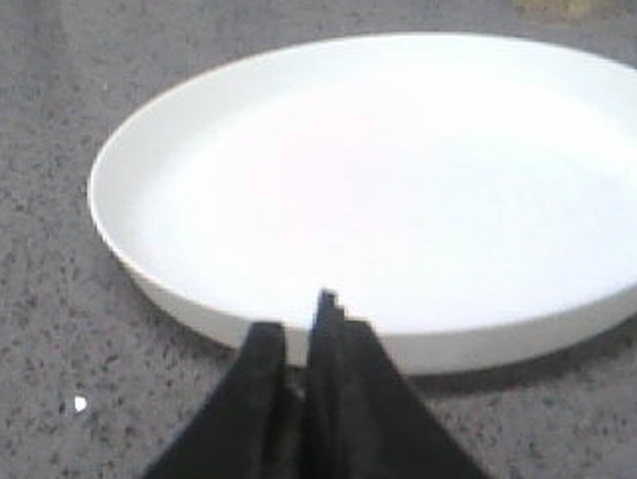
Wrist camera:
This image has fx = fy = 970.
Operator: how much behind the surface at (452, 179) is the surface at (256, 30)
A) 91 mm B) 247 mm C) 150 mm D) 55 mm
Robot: C)
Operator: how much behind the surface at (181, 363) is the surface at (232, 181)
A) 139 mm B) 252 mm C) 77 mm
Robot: C)
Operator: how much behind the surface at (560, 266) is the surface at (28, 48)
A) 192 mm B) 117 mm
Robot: A)
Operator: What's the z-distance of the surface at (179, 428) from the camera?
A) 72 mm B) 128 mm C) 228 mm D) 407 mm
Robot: C)
